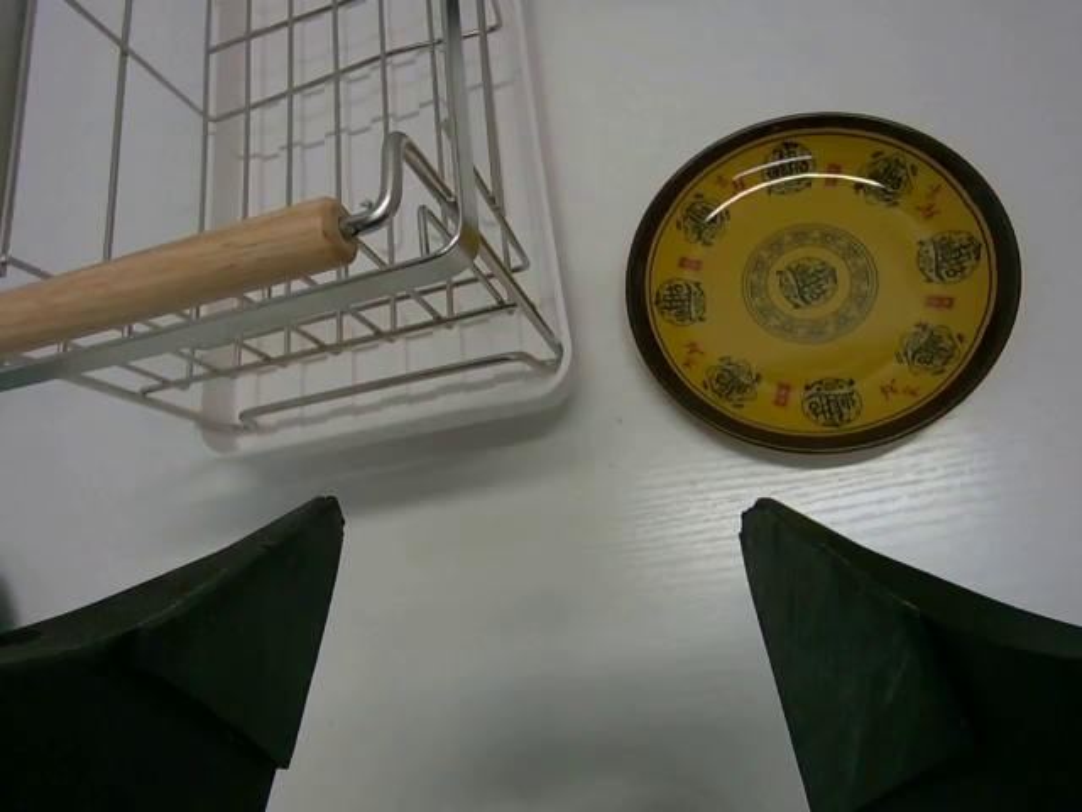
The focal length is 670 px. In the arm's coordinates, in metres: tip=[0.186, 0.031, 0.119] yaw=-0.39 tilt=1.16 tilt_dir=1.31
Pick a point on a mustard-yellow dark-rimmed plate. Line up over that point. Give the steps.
Mustard-yellow dark-rimmed plate: at (822, 278)
Going straight down, the gripper lands at: (636, 553)
Error right in the image: about 0.084 m
Error up in the image: about 0.110 m
Image right, in the arm's axes = (cos(yaw), sin(yaw)) = (cos(-0.39), sin(-0.39)) = (0.925, -0.380)
Image up, in the arm's axes = (-sin(yaw), cos(yaw)) = (0.380, 0.925)
Move = error right * image right + error up * image up = 0.084 * (0.925, -0.380) + 0.110 * (0.380, 0.925) = (0.120, 0.070) m
Target = tip + move = (0.186, 0.031) + (0.120, 0.070) = (0.306, 0.101) m
Distance to move = sqrt(0.120^2 + 0.070^2) = 0.139 m
Already lined up (within 0.02 m)? 0.139 >= 0.02, so no
